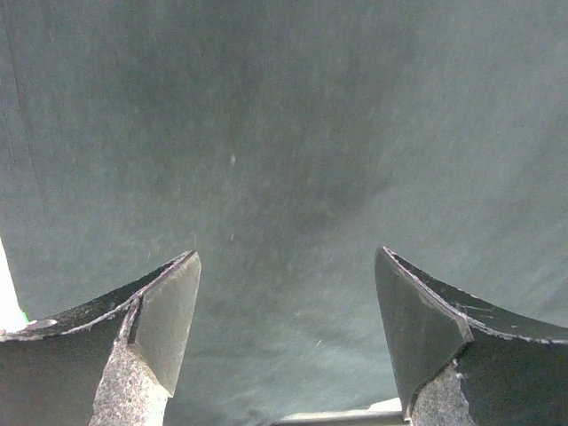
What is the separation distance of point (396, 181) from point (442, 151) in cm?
3.6

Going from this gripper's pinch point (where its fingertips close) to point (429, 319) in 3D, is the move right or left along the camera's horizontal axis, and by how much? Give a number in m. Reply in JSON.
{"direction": "right", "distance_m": 0.038}

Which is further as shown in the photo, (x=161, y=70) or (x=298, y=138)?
(x=298, y=138)

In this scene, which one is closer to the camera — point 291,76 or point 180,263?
point 180,263

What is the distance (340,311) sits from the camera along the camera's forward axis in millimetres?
276

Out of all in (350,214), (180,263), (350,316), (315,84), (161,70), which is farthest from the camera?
(350,316)

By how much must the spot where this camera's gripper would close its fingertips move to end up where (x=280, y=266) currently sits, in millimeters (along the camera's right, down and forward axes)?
(-4, 16, 82)

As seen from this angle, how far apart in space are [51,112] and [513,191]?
0.988 ft

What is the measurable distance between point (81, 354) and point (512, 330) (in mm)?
81

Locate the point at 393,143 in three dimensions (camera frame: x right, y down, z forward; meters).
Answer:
(0.063, -0.043, 0.209)

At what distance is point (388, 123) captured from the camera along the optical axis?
201mm

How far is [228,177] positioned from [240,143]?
0.020m

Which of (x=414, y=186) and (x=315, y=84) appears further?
(x=414, y=186)

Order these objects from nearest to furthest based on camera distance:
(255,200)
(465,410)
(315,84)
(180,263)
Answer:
(465,410) < (180,263) < (315,84) < (255,200)

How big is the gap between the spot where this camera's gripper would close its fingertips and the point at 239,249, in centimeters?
7.1

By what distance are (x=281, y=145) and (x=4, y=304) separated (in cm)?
17.2

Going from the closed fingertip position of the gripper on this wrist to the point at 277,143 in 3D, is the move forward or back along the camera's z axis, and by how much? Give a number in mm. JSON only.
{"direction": "forward", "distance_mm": 36}

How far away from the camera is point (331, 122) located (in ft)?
0.620

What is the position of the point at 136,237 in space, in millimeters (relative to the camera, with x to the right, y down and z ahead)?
(-83, 12, 188)

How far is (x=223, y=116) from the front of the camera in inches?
6.67

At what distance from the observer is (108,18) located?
0.136 meters

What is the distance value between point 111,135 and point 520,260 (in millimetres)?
347

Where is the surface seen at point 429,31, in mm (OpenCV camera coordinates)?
(73, -96, 180)

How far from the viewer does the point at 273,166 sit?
0.630 ft

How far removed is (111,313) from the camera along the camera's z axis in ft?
0.265

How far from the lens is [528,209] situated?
284 mm

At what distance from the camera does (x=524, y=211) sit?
0.284m
